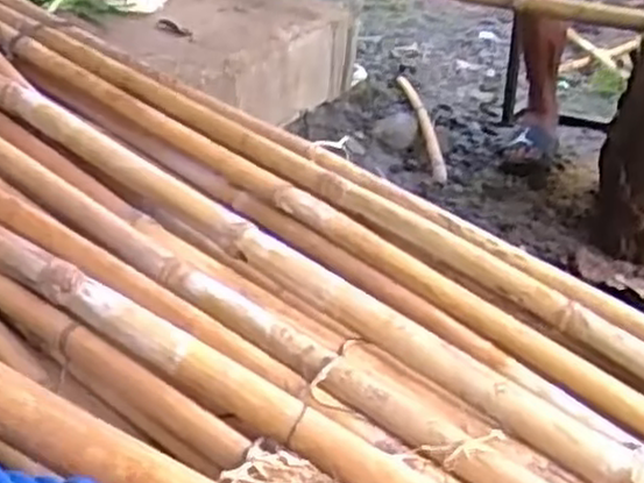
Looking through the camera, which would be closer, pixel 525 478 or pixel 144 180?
pixel 525 478

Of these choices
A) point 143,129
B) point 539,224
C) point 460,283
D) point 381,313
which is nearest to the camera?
point 381,313

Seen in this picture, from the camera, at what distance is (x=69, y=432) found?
414mm

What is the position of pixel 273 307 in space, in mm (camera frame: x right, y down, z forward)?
(-47, 63, 773)

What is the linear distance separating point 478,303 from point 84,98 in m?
0.592

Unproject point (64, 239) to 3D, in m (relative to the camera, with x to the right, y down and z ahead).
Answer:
(-0.256, -0.002, 0.798)

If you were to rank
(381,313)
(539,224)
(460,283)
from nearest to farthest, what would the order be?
(381,313)
(460,283)
(539,224)

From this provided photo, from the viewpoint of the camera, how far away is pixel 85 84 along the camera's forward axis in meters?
1.069

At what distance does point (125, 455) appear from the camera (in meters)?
0.414

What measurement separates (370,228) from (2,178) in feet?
1.336

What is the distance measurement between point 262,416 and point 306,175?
1.090 ft

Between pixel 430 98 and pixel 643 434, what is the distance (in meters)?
1.742

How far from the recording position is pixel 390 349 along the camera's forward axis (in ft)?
2.431

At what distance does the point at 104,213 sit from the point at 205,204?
106mm

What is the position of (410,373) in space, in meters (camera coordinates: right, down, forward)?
(0.077, 0.116, 0.732)

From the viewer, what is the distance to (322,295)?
0.760 meters

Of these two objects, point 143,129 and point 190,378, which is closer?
point 190,378

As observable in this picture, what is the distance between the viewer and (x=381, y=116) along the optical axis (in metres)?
2.041

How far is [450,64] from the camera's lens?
107.62 inches

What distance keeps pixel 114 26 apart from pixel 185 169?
82.5cm

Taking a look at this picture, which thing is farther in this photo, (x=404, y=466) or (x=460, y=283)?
(x=460, y=283)

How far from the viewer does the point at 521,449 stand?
667mm

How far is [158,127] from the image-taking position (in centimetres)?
100.6
